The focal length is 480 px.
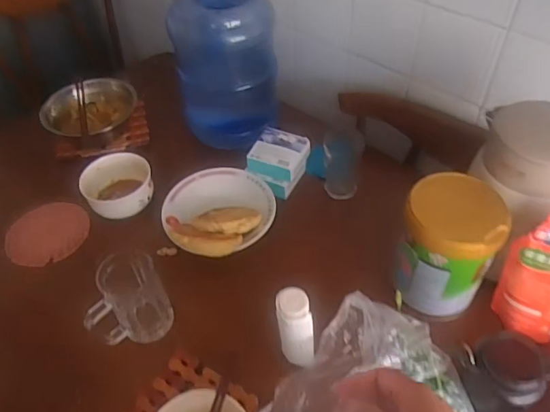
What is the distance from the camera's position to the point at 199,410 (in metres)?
0.64

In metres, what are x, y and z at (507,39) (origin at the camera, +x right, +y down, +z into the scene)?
(0.405, -0.291, 0.829)

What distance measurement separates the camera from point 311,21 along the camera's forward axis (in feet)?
3.67

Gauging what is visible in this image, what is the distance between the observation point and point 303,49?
118.6 cm

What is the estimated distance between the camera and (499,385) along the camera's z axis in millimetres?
519

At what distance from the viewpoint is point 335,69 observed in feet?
3.73

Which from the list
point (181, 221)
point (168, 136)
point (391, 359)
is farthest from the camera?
point (168, 136)

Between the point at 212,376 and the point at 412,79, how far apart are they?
28.25 inches

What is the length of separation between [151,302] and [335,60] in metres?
0.72

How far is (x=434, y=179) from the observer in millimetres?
640

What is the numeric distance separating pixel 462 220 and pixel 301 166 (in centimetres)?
40.9

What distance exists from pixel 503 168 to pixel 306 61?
2.191 ft

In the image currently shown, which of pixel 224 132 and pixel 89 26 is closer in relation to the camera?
pixel 224 132

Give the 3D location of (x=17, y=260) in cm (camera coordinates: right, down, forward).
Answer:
(-46.4, 9.8, 85.7)

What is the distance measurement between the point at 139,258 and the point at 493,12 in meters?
0.72

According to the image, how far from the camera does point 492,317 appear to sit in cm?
76.0

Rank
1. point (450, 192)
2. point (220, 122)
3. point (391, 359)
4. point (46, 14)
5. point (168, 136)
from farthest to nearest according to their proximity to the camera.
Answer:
point (46, 14), point (168, 136), point (220, 122), point (450, 192), point (391, 359)

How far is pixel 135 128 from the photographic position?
1138 millimetres

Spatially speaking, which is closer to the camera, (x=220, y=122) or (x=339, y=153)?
(x=339, y=153)

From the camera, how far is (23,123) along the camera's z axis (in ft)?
6.28

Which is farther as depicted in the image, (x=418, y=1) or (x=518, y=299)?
(x=418, y=1)

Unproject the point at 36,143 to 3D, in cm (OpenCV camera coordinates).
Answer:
(-97.8, -25.8, 195.0)

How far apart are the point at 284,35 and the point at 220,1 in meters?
0.32
